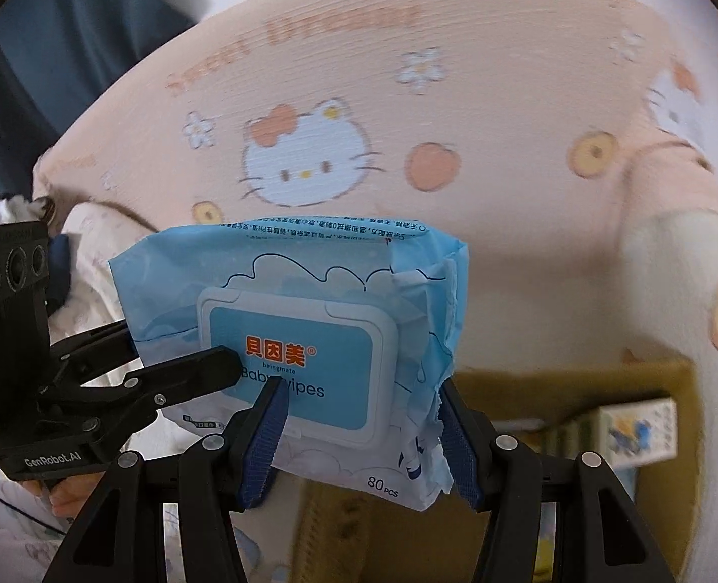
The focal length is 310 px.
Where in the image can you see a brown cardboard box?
[665, 493]

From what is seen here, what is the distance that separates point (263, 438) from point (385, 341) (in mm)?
54

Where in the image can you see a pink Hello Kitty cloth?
[406, 126]

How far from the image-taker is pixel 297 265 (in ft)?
0.377

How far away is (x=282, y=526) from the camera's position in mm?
316

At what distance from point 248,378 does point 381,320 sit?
0.070 metres

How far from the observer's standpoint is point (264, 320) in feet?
0.405

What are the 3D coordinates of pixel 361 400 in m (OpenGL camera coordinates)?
(0.001, -0.043, -0.116)

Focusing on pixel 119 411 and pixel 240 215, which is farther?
pixel 240 215

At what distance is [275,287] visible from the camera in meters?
0.120

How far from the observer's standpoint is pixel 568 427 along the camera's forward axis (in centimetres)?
26.9

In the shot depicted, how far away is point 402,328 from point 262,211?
37.2cm

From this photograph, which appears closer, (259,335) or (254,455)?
(254,455)

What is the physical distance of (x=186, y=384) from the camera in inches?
4.77

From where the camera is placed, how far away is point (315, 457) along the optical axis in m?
0.129

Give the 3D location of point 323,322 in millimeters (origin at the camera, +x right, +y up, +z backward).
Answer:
(-13, -12, -115)

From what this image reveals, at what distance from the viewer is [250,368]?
0.429ft

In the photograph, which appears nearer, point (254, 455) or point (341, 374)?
point (254, 455)
